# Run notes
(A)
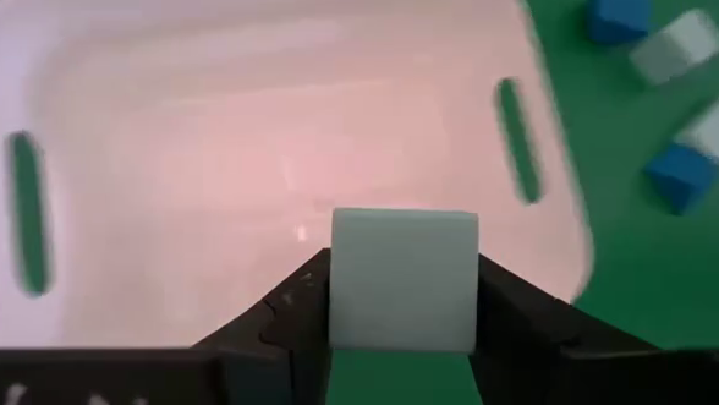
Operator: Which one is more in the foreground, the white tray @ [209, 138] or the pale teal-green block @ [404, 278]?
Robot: the pale teal-green block
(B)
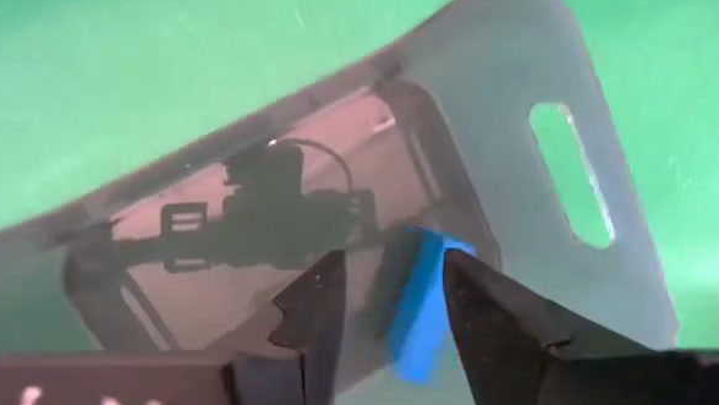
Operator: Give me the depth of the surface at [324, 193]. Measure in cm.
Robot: about 18.4 centimetres
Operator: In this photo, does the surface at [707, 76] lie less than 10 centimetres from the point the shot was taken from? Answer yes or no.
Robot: no
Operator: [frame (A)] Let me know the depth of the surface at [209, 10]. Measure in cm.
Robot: about 15.4 centimetres
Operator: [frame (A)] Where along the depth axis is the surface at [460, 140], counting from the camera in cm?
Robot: about 23.6 centimetres
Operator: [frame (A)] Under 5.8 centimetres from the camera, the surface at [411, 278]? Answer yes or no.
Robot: no
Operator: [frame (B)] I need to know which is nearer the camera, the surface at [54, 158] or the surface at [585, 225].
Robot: the surface at [54, 158]
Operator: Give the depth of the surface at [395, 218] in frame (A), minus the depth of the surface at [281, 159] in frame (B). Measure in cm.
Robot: -9.1 centimetres
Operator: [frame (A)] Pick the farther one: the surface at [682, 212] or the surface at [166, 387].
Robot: the surface at [682, 212]
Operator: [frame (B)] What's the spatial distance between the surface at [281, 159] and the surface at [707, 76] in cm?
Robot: about 25.6 centimetres
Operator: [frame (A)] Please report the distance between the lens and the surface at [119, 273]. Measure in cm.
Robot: about 19.3 centimetres
